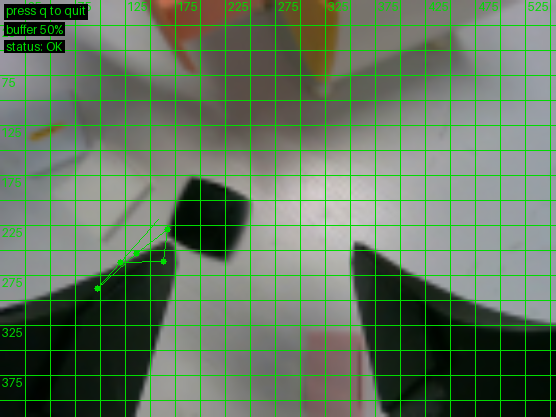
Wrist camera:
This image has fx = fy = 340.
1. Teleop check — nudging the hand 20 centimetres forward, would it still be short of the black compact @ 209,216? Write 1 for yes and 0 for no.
0
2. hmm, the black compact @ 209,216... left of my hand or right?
left
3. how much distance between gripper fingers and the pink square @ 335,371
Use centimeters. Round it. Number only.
22
